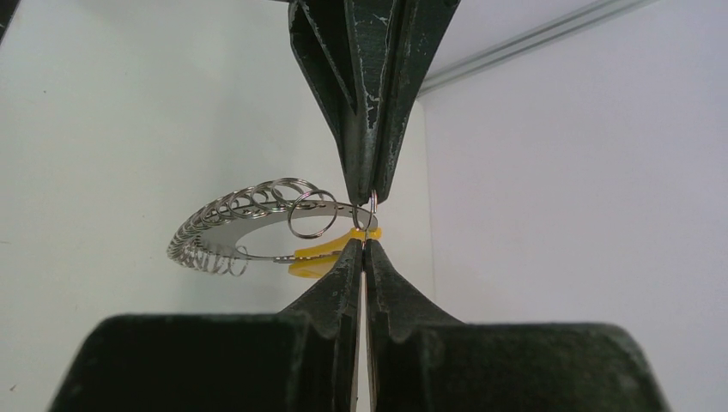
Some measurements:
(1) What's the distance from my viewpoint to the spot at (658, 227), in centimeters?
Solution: It's roughly 56.9 cm from the lens.
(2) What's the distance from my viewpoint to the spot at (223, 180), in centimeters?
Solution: It's roughly 40.2 cm from the lens.
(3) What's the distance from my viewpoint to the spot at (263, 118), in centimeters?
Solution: It's roughly 47.0 cm from the lens.
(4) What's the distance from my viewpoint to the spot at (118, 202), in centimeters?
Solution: It's roughly 31.2 cm from the lens.
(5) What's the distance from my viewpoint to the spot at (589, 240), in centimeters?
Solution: It's roughly 61.9 cm from the lens.
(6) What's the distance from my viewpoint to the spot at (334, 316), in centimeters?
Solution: It's roughly 7.6 cm from the lens.
